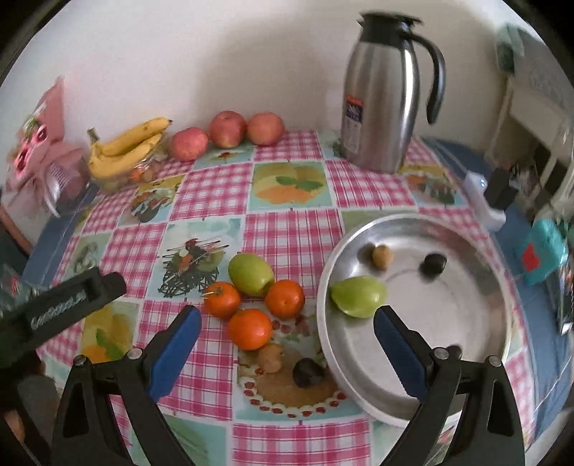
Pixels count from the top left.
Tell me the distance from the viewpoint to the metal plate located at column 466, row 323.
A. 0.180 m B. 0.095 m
A
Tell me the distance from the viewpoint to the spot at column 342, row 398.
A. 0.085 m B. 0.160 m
B
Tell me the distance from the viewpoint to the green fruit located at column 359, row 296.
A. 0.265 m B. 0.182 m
B
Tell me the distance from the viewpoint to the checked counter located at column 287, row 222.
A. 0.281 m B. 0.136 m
A
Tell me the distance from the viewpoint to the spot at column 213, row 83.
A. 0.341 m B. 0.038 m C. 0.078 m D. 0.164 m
A
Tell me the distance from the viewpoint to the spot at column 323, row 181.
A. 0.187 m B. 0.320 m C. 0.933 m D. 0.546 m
B
